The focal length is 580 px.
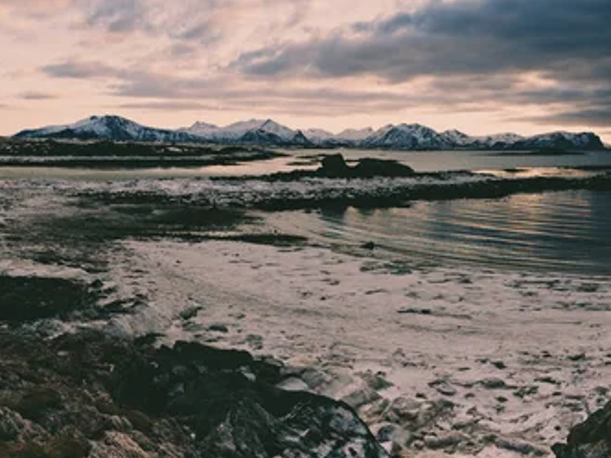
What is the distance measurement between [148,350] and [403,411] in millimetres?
6200

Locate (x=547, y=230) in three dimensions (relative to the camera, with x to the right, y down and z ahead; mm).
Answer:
(16531, 142, 37809)

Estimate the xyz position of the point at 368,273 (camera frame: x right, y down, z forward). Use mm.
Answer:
(2696, 1829, 23869)

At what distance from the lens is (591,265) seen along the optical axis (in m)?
26.0

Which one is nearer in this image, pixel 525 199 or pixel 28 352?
pixel 28 352

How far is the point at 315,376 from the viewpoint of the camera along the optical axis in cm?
1239

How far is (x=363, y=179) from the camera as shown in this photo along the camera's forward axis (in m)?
78.1

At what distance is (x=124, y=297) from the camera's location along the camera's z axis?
1865 centimetres

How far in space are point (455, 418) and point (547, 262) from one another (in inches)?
740

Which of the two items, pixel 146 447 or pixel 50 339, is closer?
pixel 146 447

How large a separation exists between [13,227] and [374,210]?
26371 millimetres

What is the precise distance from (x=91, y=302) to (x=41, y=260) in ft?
26.6

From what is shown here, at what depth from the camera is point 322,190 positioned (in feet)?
199

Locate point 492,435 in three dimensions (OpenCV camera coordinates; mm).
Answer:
(3283, 3601, 9933)

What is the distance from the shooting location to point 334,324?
16816 millimetres

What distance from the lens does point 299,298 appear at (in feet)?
64.3

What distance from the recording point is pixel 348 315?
17.7 meters

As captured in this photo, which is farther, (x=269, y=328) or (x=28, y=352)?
(x=269, y=328)

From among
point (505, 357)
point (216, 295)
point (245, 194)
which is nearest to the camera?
point (505, 357)

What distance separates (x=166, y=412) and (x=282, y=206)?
3842 centimetres

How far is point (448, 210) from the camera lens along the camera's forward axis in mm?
49333

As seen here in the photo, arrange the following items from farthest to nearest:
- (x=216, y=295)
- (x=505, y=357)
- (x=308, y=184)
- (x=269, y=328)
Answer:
(x=308, y=184)
(x=216, y=295)
(x=269, y=328)
(x=505, y=357)

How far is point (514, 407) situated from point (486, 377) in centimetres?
153
